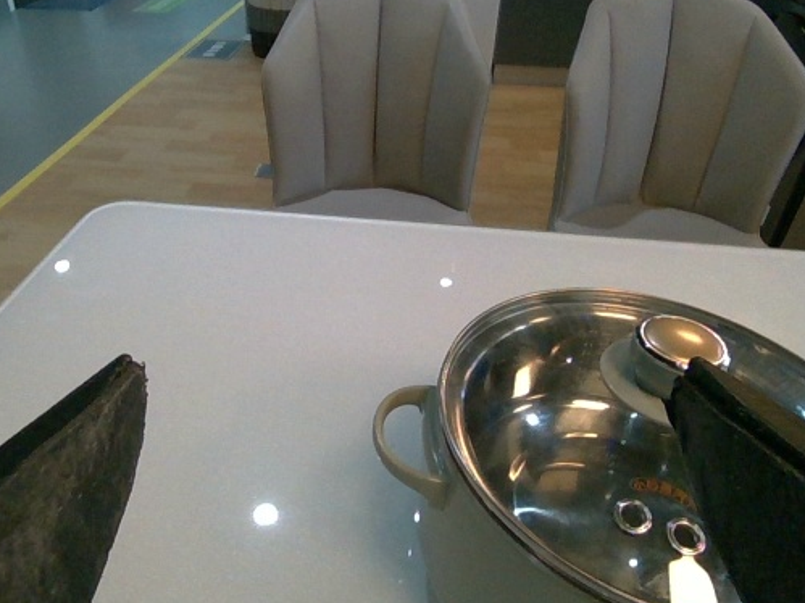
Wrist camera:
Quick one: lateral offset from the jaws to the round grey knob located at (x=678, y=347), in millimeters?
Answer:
Right by 161 mm.
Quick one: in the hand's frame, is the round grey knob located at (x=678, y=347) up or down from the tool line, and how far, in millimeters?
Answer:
Down by 140 mm.
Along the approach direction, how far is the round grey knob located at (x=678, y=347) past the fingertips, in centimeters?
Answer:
Roughly 17.7 cm.
